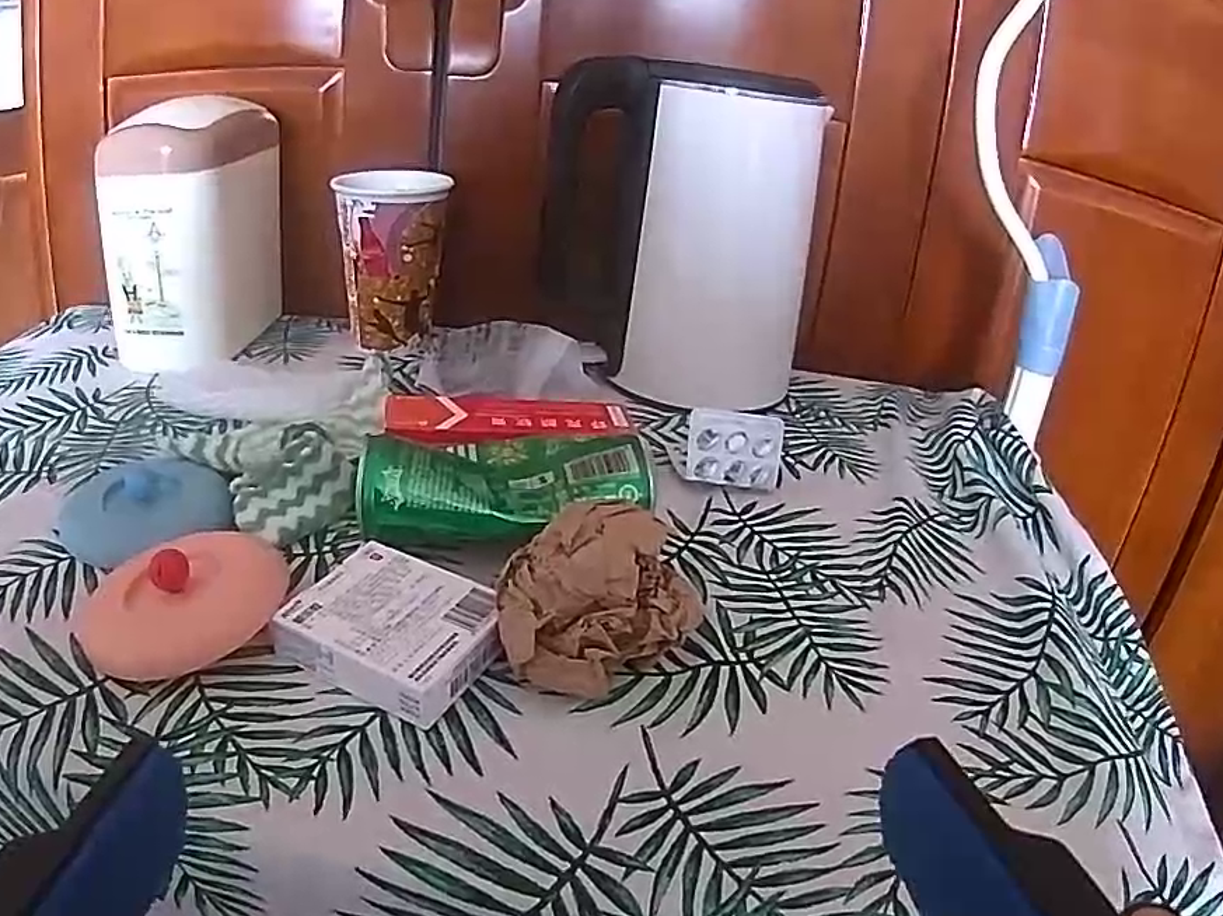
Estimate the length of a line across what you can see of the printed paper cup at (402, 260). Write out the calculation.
Real span ≈ 7.0 cm
Edges: (343, 260), (440, 260)
Span in the image = 440 - 343 = 97 px
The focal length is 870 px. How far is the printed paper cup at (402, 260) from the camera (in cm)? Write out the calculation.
Depth = focal length * real span / span in the image = 870 * 7.0 / 97 = 62.8 cm
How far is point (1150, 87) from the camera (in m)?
0.52
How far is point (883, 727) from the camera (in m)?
0.33
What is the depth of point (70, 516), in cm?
41.8
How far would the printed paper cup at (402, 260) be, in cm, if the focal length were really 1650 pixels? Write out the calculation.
Depth = focal length * real span / span in the image = 1650 * 7.0 / 97 = 119.1 cm
